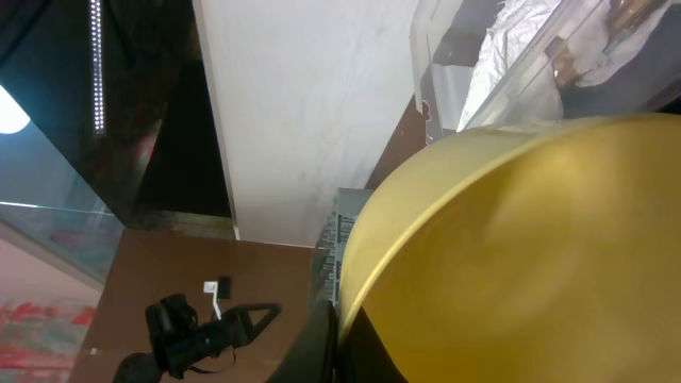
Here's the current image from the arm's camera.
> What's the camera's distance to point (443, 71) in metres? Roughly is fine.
Around 0.31 metres
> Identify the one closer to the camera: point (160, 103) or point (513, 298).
Point (513, 298)
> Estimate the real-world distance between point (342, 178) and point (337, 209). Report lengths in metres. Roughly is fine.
Around 0.21 metres
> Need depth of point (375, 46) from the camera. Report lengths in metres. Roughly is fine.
Around 0.55 metres
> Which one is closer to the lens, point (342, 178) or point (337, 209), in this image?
Point (337, 209)
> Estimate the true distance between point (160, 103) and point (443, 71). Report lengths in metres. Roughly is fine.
Around 0.62 metres
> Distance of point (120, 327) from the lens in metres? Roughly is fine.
Around 1.09 metres
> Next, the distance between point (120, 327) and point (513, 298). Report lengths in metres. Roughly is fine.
Around 1.27 metres
